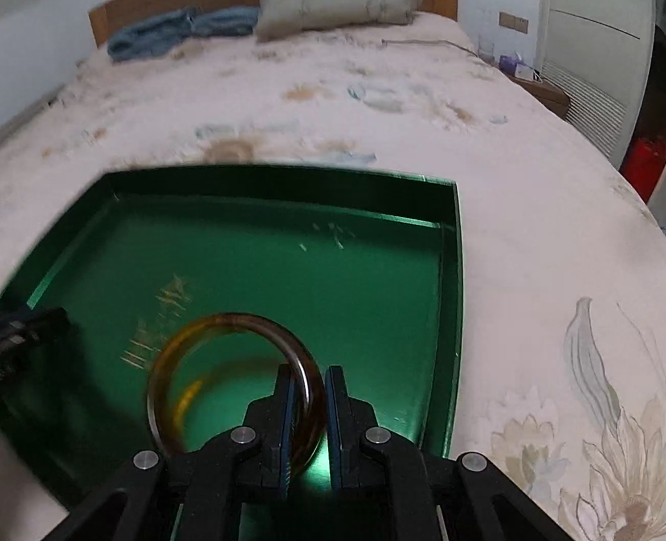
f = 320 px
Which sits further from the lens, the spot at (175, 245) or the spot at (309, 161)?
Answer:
The spot at (309, 161).
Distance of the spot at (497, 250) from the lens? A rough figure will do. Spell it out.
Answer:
One hundred seventy-eight millimetres.
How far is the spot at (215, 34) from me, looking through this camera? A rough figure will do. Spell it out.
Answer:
Eight hundred ninety-five millimetres.
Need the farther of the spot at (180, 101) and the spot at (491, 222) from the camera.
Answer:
The spot at (180, 101).
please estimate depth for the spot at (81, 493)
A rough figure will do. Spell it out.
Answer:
Eighty-six millimetres.
